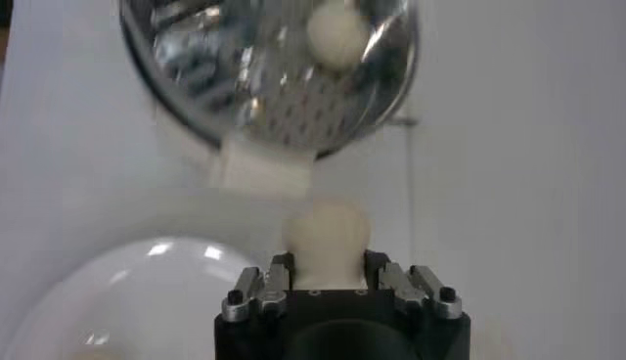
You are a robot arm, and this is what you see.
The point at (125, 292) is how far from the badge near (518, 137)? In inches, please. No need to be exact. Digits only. No badge in view.
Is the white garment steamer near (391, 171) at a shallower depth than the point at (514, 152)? No white garment steamer visible.
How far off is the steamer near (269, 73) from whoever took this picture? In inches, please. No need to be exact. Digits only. 14
